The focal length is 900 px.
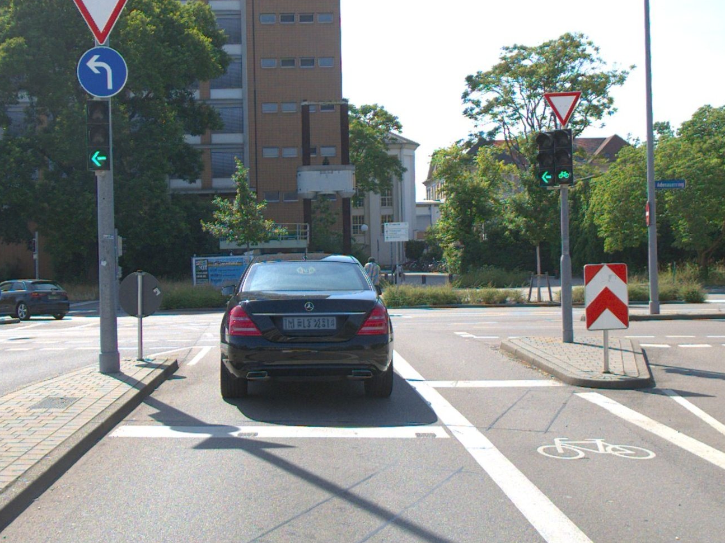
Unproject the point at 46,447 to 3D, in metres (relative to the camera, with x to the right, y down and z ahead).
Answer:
(-2.32, 1.24, 6.57)

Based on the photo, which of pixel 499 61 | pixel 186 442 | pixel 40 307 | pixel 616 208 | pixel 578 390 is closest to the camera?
pixel 186 442

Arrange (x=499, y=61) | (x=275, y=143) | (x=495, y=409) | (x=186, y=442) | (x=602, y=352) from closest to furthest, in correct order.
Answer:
(x=186, y=442) → (x=495, y=409) → (x=602, y=352) → (x=499, y=61) → (x=275, y=143)

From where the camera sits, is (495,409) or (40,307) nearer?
(495,409)

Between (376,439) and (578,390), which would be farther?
(578,390)

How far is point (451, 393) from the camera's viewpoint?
10.1 meters

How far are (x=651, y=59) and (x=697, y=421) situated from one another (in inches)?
639

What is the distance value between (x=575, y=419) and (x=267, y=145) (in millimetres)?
69334

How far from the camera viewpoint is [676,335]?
1629 centimetres

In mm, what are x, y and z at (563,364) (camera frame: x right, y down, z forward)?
(2497, 1104, 11423)

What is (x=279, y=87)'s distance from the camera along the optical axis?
76.3 m

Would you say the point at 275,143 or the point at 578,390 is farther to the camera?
the point at 275,143

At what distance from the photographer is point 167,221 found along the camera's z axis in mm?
50081

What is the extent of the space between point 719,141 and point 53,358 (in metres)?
34.9

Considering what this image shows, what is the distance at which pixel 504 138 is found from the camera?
6962 centimetres

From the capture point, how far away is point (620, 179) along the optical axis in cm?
4419

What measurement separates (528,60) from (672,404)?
60536 millimetres

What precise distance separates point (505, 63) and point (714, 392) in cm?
5622

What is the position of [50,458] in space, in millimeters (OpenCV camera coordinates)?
(-2190, 1252, 6272)

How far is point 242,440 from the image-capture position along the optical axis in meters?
8.10

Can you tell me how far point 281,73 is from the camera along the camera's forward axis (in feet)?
250

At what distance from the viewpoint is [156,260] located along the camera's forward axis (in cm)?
5558

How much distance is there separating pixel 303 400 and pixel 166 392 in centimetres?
164
